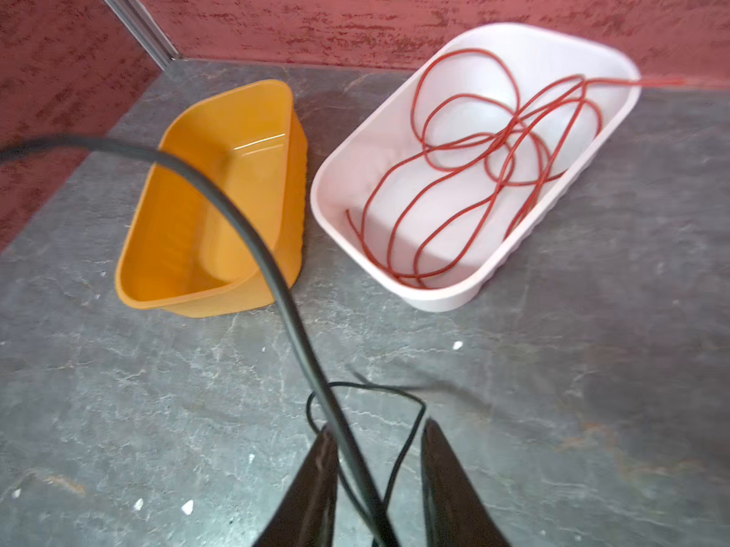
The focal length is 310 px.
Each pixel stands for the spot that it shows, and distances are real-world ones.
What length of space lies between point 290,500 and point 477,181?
28.0 centimetres

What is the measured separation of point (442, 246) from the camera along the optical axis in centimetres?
27.0

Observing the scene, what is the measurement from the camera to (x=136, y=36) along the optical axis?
58.6 centimetres

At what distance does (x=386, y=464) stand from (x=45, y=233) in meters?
0.577

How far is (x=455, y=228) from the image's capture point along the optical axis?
27.3 cm

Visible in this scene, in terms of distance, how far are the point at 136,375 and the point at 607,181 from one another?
469 millimetres

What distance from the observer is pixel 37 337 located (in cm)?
38.2

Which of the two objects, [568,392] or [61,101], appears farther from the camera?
[61,101]

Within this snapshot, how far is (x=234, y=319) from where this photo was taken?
0.309 metres

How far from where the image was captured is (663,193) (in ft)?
0.775

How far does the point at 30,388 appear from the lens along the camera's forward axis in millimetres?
351

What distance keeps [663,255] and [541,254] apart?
81 millimetres

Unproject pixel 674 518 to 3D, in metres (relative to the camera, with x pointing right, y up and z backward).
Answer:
(0.172, -0.127, -0.168)

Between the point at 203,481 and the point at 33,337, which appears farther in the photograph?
the point at 33,337

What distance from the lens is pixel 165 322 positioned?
0.332 meters

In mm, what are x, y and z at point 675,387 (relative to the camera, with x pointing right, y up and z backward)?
(196, -67, -189)

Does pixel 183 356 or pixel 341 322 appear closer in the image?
pixel 341 322
